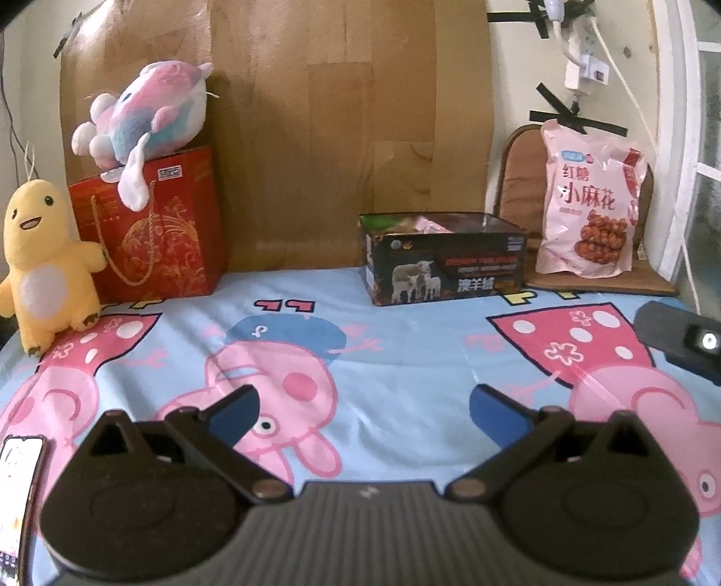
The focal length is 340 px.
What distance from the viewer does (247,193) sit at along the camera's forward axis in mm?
457

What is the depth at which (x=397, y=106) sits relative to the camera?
15.76 inches

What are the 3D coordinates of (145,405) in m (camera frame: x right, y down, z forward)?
(-0.193, 0.083, 0.235)

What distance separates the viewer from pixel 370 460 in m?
0.207

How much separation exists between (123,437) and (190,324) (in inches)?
12.10

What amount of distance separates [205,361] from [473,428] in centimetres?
24.3

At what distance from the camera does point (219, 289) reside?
16.92 inches

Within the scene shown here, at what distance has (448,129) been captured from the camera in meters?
0.418

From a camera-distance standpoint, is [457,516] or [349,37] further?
[349,37]

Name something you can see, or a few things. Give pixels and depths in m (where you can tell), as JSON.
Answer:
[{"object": "red gift bag", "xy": [150, 225], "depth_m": 0.339}, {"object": "yellow plush", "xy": [43, 266]}, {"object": "wooden board", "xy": [338, 112], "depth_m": 0.404}, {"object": "dark open box", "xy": [444, 259], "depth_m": 0.368}, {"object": "large pink snack bag", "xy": [588, 205], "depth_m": 0.388}, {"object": "phone", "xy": [17, 496]}]

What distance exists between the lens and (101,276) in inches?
14.46

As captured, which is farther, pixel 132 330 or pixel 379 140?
pixel 379 140

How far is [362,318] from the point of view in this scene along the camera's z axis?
14.18 inches

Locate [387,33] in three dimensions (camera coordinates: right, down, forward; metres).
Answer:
(0.026, -0.374, 0.340)

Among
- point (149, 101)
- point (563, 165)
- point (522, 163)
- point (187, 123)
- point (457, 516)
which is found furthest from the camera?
point (522, 163)

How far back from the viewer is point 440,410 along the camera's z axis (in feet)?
0.799

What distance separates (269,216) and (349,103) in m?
0.205

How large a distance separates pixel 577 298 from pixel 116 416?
1.560 ft
